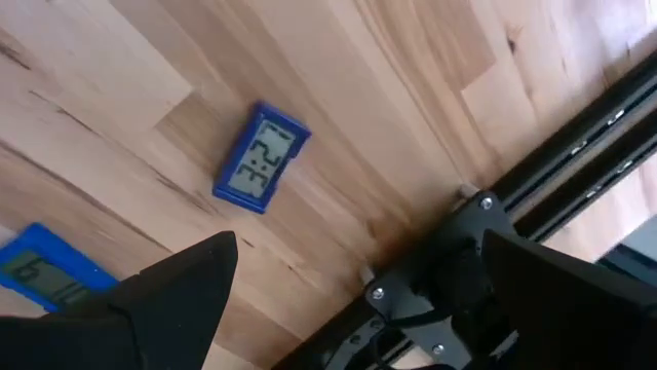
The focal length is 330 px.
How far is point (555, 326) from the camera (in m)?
0.08
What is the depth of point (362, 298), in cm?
29.1
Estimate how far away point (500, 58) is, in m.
0.24
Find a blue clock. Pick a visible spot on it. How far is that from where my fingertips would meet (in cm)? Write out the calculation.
Where the fingertips would meet: pixel (367, 241), depth ≈ 10.9 cm
Blue clock: pixel (274, 135), depth ≈ 21.0 cm
Forward = object depth − fingertip depth = 21.0 − 10.9 = 10.1 cm
Right of the fingertips ≈ -4.9 cm
Down from the fingertips ≈ -5.0 cm
Straight-line distance = √(forward² + right² + down²) = √(10.1² + (-4.9)² + (-5.0)²) = 12.3 cm
